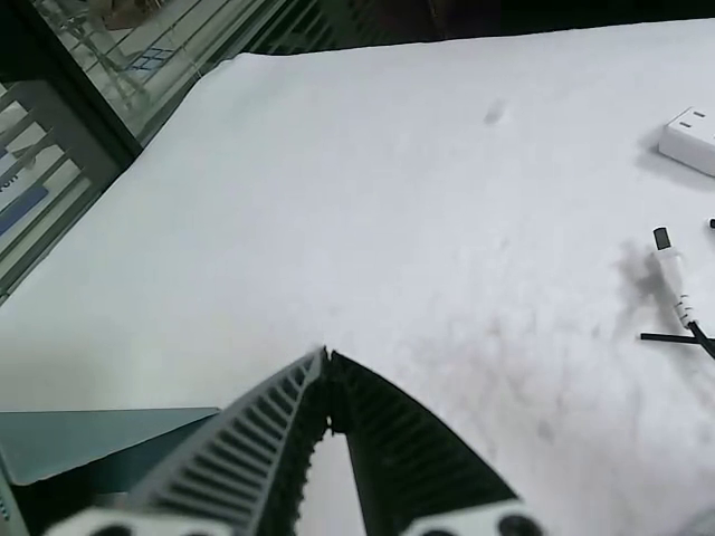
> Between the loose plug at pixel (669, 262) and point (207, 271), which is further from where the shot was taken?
It would be point (207, 271).
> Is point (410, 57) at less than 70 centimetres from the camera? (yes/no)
Yes.
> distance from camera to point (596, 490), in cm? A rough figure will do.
Its depth is about 20 centimetres.
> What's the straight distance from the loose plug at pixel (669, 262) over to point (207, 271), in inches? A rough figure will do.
roughly 10 inches
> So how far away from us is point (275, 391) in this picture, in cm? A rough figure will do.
Somewhere near 11 centimetres.
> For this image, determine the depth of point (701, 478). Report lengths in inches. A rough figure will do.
Approximately 8 inches.
